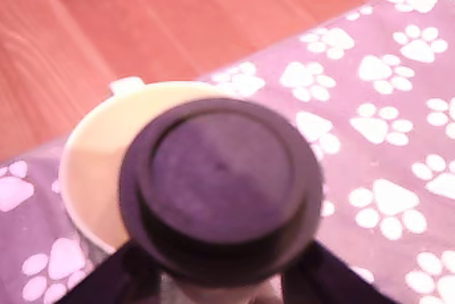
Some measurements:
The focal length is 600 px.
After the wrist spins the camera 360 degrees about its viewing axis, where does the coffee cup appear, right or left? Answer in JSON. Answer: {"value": "left"}
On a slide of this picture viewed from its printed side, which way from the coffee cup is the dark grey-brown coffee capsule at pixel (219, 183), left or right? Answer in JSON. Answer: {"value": "right"}
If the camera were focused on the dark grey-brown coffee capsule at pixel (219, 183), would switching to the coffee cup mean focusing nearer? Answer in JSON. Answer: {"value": "no"}
